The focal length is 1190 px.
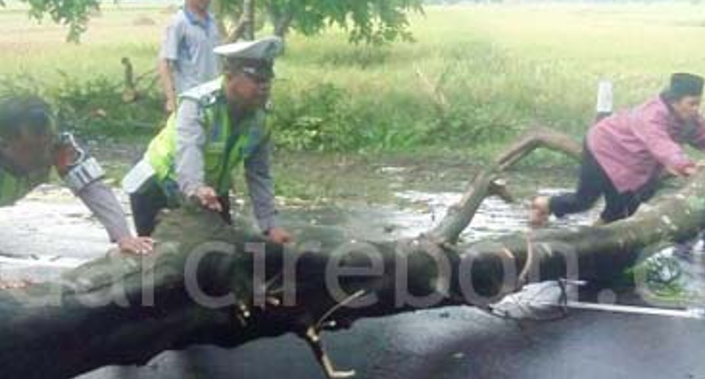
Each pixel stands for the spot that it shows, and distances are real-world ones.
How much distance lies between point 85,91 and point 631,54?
1352 centimetres

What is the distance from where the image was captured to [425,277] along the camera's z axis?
530cm

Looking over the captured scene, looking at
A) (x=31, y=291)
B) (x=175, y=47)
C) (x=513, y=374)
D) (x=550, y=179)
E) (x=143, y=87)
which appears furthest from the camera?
(x=143, y=87)

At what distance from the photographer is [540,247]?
6013 mm

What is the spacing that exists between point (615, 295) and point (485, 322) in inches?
42.0

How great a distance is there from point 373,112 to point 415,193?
4.21 m

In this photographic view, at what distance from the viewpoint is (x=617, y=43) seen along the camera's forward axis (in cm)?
2996

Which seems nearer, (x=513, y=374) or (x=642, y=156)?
(x=513, y=374)

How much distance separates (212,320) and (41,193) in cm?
718

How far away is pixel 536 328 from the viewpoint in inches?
251

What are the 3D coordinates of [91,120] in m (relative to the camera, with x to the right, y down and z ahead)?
(-3.39, -0.90, 15.39)

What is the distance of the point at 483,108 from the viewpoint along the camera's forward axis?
15.3 metres

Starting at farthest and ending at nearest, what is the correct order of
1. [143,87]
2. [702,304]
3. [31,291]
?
[143,87], [702,304], [31,291]

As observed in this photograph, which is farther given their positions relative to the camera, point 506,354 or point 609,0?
point 609,0

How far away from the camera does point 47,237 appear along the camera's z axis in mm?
8917

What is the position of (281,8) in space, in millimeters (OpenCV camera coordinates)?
(-945, -2393, 15862)

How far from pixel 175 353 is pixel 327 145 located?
8.07 meters

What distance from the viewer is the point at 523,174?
476 inches

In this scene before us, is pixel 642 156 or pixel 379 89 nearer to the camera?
pixel 642 156

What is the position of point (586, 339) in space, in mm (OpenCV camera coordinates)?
(1215, 778, 6144)

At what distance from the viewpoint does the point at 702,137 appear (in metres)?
7.74

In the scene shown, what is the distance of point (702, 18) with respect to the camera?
41.6 m

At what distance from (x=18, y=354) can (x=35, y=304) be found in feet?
0.57
